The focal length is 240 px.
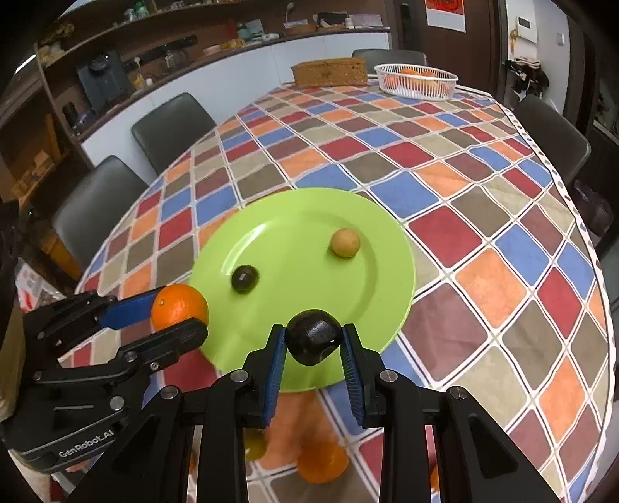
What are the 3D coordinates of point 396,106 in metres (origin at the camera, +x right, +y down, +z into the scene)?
(0.202, -0.386, 0.458)

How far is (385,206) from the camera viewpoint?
0.866ft

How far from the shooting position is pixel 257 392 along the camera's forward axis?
0.073 metres

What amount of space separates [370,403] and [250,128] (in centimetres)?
61.3

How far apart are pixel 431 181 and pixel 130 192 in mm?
895

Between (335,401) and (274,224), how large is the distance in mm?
192

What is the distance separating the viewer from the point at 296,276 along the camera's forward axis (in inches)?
8.89

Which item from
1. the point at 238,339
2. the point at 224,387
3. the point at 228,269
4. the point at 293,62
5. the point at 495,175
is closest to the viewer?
the point at 224,387

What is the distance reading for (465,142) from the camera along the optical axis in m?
0.332

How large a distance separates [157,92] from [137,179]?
19.32 inches

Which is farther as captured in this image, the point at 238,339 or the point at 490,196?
the point at 490,196

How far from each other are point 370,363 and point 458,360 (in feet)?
0.404

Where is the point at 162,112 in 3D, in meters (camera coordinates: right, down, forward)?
(-0.666, -0.681, 0.730)

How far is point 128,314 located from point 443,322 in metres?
0.239

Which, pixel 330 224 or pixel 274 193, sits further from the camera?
pixel 274 193

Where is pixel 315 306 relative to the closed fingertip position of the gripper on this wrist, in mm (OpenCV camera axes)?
(1, -2, 75)

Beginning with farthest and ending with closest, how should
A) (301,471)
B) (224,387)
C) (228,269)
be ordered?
(228,269), (301,471), (224,387)

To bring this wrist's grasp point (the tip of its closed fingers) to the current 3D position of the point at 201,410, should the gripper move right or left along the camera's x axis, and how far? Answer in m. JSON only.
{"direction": "left", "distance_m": 0.038}

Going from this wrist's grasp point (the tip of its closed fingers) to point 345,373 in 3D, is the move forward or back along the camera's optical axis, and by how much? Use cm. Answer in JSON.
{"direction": "back", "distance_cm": 3.2}

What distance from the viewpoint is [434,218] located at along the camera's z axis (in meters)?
0.242

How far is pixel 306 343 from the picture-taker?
4.34 inches

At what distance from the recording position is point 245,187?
33.9 cm

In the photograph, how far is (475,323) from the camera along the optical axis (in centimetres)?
17.0

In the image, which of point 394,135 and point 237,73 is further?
point 237,73

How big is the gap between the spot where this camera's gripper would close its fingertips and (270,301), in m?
0.095

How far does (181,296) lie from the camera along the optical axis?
12.8 cm

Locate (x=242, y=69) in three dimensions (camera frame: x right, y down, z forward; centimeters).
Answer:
(-45.8, -127.4, 109.8)
